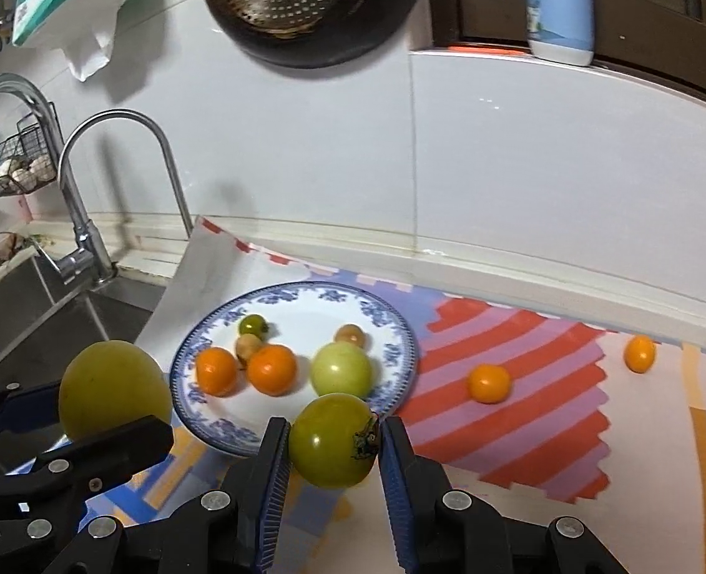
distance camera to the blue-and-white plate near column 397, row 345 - 33cm
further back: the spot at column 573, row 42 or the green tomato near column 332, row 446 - The spot at column 573, row 42
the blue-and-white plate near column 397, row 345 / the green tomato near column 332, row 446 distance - 23cm
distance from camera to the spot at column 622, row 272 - 31cm
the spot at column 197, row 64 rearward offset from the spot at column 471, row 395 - 9cm
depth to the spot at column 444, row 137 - 32cm
